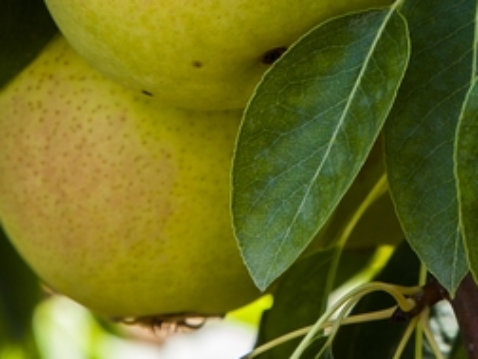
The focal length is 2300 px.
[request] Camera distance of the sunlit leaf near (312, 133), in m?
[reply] 0.429
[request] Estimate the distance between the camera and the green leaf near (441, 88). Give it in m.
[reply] 0.439
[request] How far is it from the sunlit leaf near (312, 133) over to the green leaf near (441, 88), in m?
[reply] 0.029
